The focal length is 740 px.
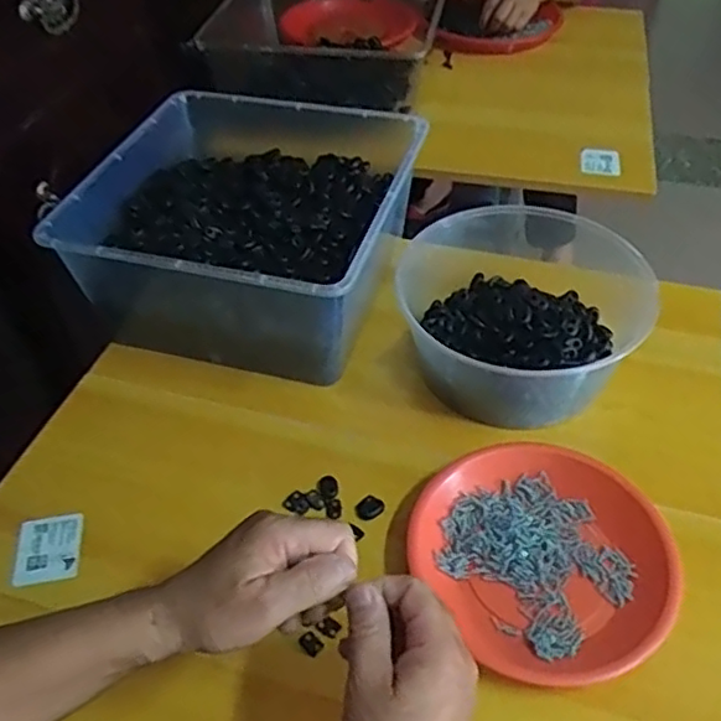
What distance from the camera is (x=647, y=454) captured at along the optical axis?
2.204ft

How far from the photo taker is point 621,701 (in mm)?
511

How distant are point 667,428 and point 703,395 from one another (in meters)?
0.050

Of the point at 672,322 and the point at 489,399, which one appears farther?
the point at 672,322

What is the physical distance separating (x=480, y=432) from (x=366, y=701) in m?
0.318

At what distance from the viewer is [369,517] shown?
605 mm

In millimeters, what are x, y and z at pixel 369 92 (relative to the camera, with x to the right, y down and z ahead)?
(15, -445, 1225)

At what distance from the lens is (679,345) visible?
0.732 meters

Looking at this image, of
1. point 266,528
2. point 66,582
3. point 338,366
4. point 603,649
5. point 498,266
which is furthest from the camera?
point 498,266

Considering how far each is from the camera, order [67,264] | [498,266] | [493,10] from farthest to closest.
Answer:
[493,10] → [498,266] → [67,264]

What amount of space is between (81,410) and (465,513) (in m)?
0.349

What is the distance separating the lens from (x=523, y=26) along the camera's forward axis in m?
1.337

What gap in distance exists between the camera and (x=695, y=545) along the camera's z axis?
58.2cm

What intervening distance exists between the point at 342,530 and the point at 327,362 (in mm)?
265

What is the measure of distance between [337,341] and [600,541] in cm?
27.9

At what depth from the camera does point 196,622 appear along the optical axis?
1.330 ft

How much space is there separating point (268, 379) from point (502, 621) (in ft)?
0.994

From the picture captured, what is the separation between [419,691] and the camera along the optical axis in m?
0.383

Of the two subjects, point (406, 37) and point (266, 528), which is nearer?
point (266, 528)

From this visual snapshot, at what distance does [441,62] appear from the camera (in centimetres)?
126.9

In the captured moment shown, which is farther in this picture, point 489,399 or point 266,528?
point 489,399

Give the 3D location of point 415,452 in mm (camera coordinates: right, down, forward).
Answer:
(49, 83, 660)

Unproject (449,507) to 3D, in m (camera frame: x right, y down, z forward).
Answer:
(0.071, 0.118, 0.595)
